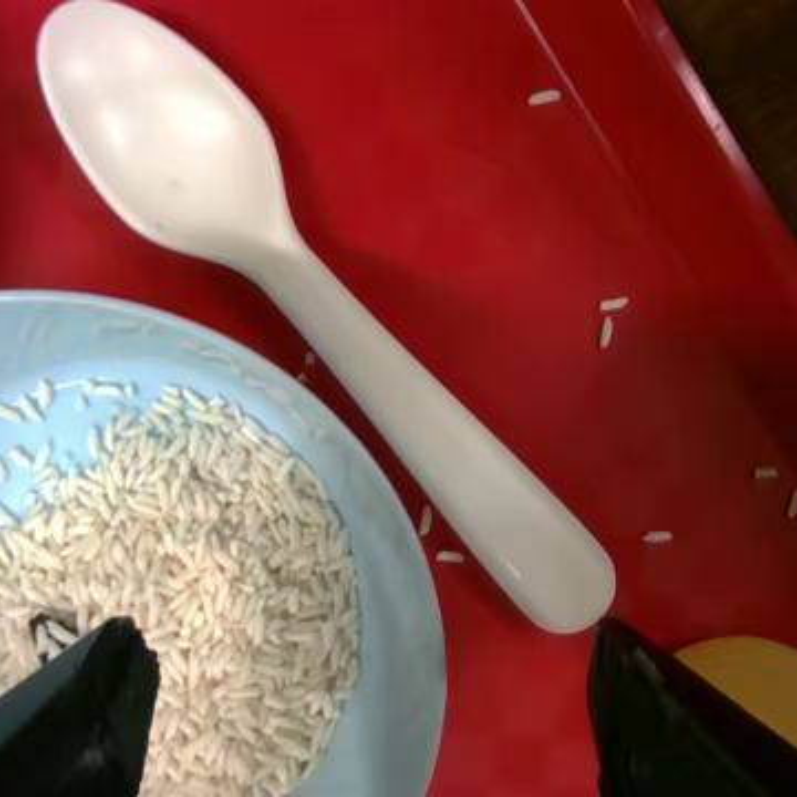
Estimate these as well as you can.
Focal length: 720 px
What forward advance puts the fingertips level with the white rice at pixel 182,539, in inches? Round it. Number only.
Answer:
2
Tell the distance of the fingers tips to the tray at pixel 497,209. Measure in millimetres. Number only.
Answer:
94
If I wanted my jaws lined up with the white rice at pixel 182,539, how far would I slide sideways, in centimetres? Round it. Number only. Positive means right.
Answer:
-4
